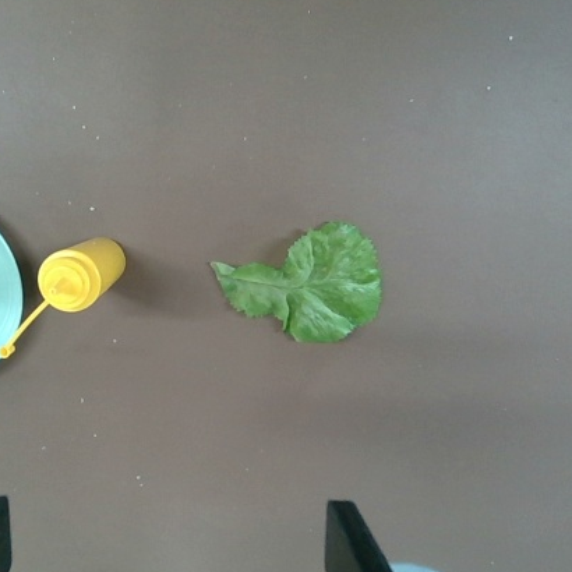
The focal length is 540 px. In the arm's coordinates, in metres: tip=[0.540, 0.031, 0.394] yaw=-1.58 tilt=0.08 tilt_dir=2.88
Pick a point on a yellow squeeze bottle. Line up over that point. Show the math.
Yellow squeeze bottle: pixel (80, 272)
Going straight down, the gripper lands at: (201, 299)
Gap right in the picture ≈ -0.084 m
Gap up in the picture ≈ 0.046 m
Picture right, in the arm's axes = (cos(yaw), sin(yaw)) = (cos(-1.58), sin(-1.58)) = (-0.009, -1.000)
Picture up, in the arm's axes = (-sin(yaw), cos(yaw)) = (1.000, -0.009)
Move = gap right × picture right + gap up × picture up = -0.084 × (-0.009, -1.000) + 0.046 × (1.000, -0.009) = (0.047, 0.084) m
Target = tip + move = (0.540, 0.031) + (0.047, 0.084) = (0.587, 0.115) m
Length of the move = √(0.047² + 0.084²) = 0.096 m
Already lined up (within 0.02 m)? 0.096 ≥ 0.02, so no
